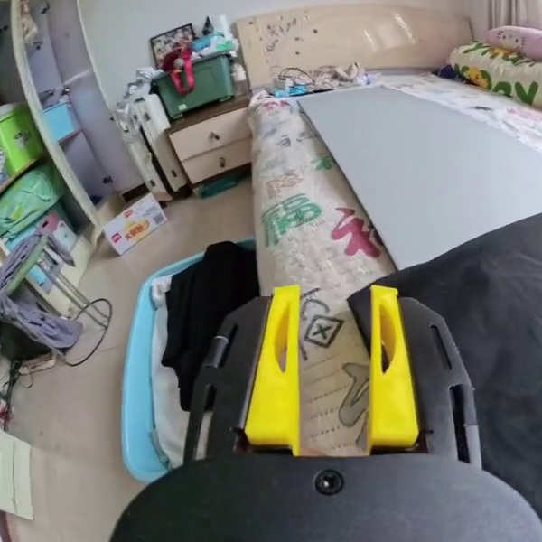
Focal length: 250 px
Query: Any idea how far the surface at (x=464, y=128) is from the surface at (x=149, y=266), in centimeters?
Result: I'd say 231.0cm.
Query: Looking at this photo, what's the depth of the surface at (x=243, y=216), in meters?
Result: Its depth is about 2.134m.
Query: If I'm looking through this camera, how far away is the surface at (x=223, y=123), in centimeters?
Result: 218.1cm, roughly.
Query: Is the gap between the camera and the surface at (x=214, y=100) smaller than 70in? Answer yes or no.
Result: No
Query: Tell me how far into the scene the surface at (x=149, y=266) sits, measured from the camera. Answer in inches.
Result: The depth is 82.8in.
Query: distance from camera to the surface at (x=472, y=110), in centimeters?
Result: Around 89.7cm.
